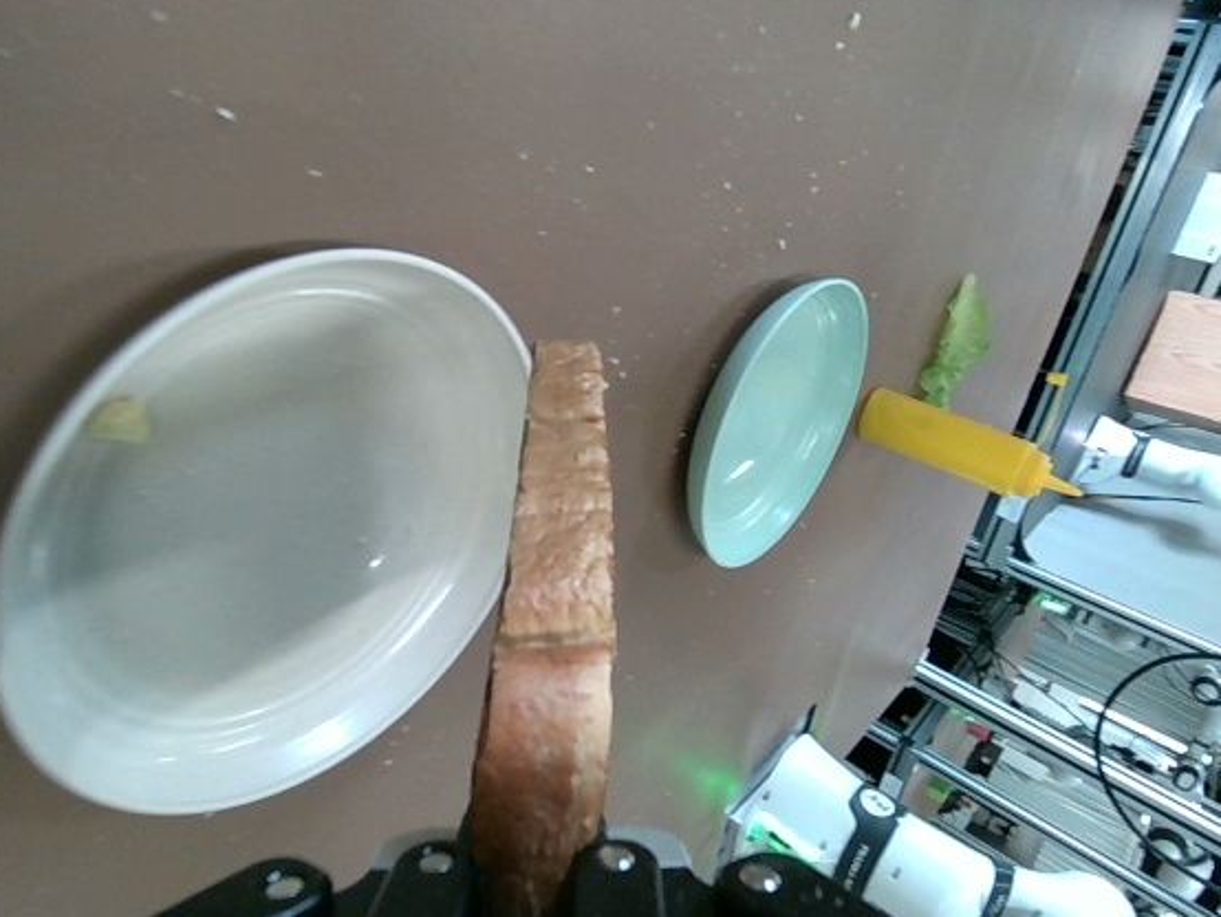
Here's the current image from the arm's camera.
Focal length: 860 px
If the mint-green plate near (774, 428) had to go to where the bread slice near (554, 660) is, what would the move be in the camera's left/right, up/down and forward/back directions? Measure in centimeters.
Left by 13.2 centimetres, then down by 5.6 centimetres, then back by 47.4 centimetres
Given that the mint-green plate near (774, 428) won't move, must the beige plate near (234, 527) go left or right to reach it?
Right
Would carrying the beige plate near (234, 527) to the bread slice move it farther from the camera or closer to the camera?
Closer
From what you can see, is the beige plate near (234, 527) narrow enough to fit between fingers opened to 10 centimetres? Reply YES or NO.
NO
